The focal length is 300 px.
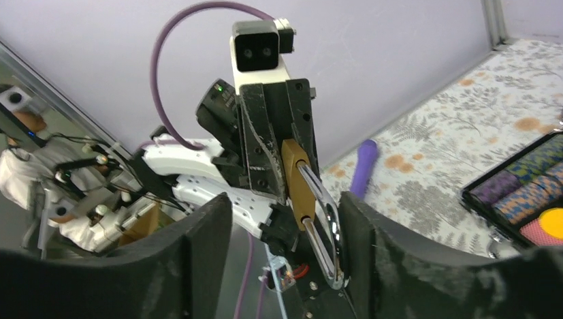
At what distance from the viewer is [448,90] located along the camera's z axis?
2.544 ft

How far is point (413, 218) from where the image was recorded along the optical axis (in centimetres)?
56.5

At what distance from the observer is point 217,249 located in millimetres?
120

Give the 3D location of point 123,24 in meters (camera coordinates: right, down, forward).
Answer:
(-0.336, -0.286, 0.629)

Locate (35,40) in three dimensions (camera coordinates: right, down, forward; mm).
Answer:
(-506, -244, 610)

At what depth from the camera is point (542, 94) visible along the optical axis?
603mm

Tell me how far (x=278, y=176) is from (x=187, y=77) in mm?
583

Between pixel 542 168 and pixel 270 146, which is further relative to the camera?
pixel 542 168

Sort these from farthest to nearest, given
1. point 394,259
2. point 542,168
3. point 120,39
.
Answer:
point 120,39, point 542,168, point 394,259

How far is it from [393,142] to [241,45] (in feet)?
1.90

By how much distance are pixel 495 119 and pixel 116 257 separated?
0.75 metres

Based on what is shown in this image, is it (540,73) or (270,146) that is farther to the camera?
(540,73)

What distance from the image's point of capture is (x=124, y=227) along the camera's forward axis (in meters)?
1.28

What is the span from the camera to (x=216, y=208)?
120 millimetres

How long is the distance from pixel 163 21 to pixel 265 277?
0.60 m

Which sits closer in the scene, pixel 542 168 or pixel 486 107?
pixel 542 168

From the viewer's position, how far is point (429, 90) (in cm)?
83.0

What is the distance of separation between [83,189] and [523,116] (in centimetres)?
106.1

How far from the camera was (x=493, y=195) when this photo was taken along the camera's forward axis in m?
0.47

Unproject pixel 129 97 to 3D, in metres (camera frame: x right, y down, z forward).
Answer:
(-0.359, -0.147, 0.700)

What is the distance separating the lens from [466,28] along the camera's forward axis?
81.3 centimetres

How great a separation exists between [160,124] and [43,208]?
0.30 m

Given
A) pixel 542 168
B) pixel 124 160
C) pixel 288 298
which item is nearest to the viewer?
pixel 542 168
